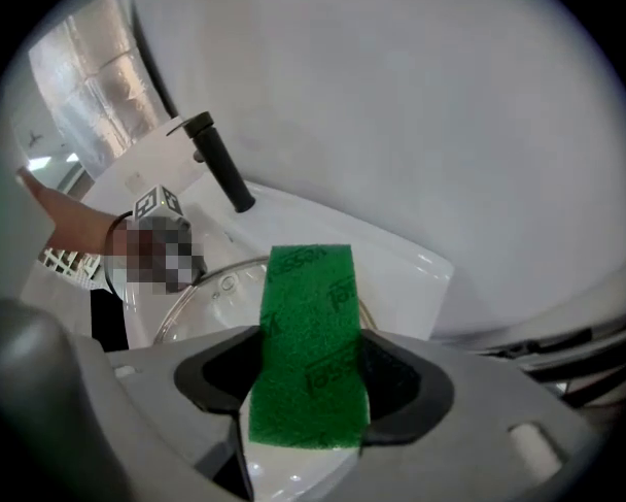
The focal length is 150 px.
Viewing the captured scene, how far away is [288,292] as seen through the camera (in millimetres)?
100

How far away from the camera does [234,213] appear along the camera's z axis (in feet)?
0.938

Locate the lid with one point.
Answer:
[212,296]

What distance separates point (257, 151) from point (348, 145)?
0.616 feet

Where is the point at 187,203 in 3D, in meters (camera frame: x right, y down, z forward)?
(-0.383, -0.145, 0.389)

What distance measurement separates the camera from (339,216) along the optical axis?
216 millimetres

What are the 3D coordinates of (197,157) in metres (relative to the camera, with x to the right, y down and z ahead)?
(-0.219, -0.178, 0.227)

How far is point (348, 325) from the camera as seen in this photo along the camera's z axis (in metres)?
0.089

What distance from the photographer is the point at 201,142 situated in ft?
0.545

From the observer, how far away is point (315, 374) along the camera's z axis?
78 millimetres

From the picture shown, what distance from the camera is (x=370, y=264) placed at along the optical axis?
0.173 metres

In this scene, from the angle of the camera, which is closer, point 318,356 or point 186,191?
point 318,356

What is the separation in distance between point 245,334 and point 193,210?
1.423ft

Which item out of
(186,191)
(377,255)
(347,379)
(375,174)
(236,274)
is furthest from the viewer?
(186,191)

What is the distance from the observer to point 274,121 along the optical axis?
18.1 cm

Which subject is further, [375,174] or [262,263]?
[262,263]

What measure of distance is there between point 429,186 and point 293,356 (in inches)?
6.92

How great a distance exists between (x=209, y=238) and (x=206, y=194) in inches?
7.06
